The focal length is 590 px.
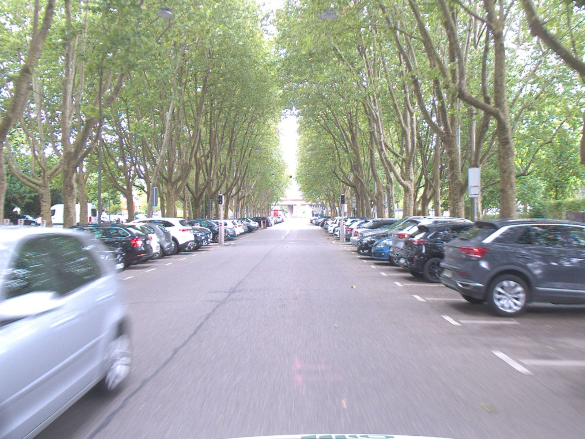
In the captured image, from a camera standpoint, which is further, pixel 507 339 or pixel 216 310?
pixel 216 310

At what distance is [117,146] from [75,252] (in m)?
66.5

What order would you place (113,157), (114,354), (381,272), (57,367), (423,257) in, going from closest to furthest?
(57,367), (114,354), (423,257), (381,272), (113,157)

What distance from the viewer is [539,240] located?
9.55 metres

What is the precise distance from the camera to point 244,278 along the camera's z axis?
590 inches

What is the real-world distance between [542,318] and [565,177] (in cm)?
4944

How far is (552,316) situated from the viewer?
9.21 metres

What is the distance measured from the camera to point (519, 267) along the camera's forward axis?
9.27 meters

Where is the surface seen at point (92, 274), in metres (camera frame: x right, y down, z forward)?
(-1.61, 0.42, 4.82)

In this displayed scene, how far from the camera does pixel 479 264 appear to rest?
30.7ft

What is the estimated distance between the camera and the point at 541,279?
30.4 feet

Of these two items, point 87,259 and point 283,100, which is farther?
point 283,100

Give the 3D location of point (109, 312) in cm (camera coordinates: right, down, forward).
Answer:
(-147, 71, 482)

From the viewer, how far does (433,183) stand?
7016 centimetres

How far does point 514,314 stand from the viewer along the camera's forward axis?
9286mm

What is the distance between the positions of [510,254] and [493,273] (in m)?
0.41

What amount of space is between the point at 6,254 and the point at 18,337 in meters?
2.56

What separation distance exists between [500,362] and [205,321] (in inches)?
173

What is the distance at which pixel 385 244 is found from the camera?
19603 millimetres

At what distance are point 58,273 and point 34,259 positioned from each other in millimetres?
205

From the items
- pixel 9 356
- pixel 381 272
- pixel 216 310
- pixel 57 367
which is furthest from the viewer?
pixel 381 272

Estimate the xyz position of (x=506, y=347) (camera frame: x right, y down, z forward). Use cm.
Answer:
(256, 146, 698)
